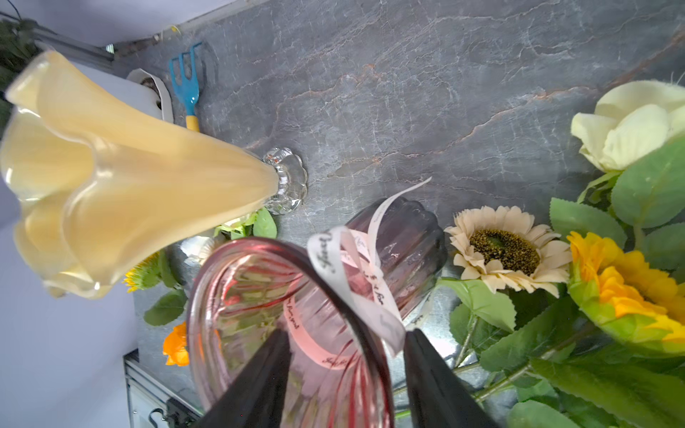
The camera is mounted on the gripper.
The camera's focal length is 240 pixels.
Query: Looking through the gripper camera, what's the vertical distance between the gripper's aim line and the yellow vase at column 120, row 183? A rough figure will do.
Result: 4 centimetres up.
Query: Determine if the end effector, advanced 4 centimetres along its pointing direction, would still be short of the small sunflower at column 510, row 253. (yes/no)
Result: Yes
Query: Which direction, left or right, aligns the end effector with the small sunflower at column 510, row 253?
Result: Right, I think.
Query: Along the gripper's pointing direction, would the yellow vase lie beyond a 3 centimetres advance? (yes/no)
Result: Yes
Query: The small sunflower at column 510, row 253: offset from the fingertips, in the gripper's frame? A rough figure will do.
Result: It's 13 centimetres right, 3 centimetres down and 10 centimetres forward.
